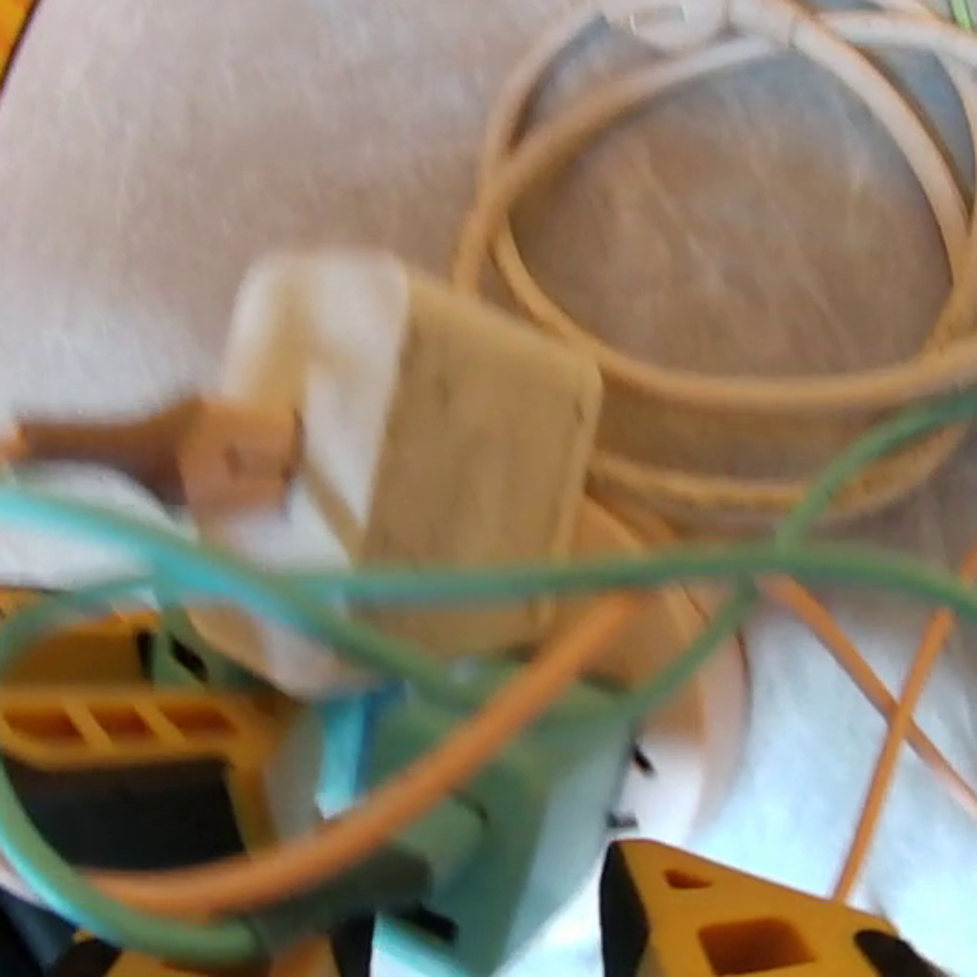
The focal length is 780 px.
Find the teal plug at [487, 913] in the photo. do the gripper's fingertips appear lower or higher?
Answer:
higher
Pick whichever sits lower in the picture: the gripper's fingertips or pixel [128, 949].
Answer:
pixel [128, 949]
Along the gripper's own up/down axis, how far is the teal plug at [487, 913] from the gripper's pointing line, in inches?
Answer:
0.5 inches down
